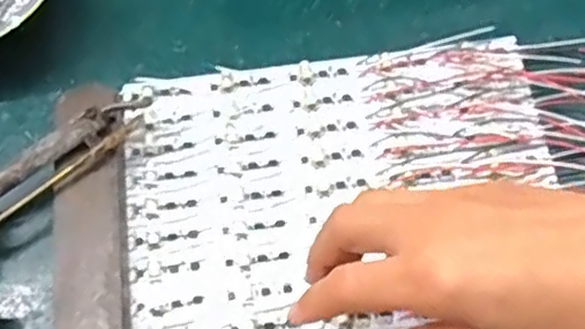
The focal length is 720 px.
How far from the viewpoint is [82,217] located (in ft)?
1.202

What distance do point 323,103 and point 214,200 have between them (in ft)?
0.279

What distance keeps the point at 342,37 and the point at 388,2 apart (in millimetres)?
39

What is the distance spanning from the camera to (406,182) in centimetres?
38.5

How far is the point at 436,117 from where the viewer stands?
40.0 cm

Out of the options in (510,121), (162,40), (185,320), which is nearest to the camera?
(185,320)

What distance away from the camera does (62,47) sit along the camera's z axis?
431 mm

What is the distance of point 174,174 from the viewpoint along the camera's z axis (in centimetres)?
39.2

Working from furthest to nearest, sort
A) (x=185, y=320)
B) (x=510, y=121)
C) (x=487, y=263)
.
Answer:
(x=510, y=121) > (x=185, y=320) > (x=487, y=263)

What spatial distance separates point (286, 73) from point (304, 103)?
0.88 inches

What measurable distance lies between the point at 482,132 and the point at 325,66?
0.098 m

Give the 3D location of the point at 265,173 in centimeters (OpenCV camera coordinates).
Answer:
(-1.5, 0.5, 39.2)

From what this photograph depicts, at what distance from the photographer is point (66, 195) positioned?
371mm

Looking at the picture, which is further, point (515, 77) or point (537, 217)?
point (515, 77)

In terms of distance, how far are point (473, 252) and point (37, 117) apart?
273mm

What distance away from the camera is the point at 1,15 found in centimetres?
43.6

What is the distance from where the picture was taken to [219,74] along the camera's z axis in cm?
41.9

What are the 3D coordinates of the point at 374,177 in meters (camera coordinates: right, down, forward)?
(0.044, 0.007, 0.389)

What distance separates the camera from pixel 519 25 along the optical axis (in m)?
0.429

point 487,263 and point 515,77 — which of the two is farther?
point 515,77

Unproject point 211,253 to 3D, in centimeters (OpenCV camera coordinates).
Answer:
(-4.2, 4.7, 37.2)

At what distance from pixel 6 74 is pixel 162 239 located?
14.6 cm

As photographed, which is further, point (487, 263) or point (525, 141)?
point (525, 141)
